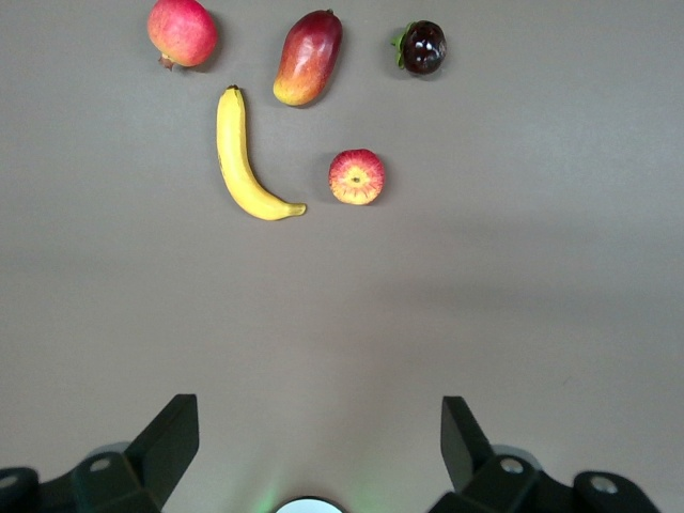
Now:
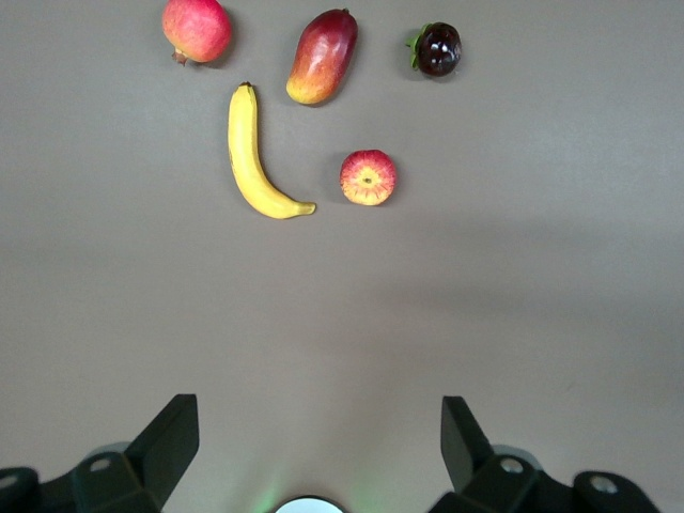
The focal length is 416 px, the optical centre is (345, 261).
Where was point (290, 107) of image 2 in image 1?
[277, 109]
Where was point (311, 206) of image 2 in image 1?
[301, 207]
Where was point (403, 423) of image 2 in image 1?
[400, 422]
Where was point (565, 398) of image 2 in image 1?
[562, 393]
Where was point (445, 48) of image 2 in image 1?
[429, 46]
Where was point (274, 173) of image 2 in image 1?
[263, 175]
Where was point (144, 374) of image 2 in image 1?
[141, 378]
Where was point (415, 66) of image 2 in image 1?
[401, 65]
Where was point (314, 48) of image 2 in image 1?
[299, 49]
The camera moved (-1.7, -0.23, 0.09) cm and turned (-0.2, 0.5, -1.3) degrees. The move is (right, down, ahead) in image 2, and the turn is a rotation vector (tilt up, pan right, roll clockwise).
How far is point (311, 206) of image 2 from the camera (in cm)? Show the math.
Match in image 1: (301, 207)
Lens distortion: small
Corrected for the turn = (301, 207) rotated by (0.2, -0.5, 1.3) degrees = (299, 204)
Disparity in x = 299 - 311 = -12 px
Pixels from centre = 299 - 345 = -46 px
Depth = (focal length * move right - pixels from centre * move ahead) / disparity = (416 * (-1.7) - (-46) * 0.09) / (-12) = (-707.2 - (-4.14)) / (-12) = -703.06 / (-12) = 58.6 cm
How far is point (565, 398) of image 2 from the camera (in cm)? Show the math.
Match in image 1: (562, 393)
Lens distortion: small
Corrected for the turn = (562, 393) rotated by (0.2, -0.5, 1.3) degrees = (554, 396)
Disparity in x = 554 - 565 = -11 px
Pixels from centre = 554 - 345 = 209 px
Depth = (focal length * move right - pixels from centre * move ahead) / disparity = (416 * (-1.7) - 209 * 0.09) / (-11) = (-707.2 - 18.81) / (-11) = -726.01 / (-11) = 66.0 cm
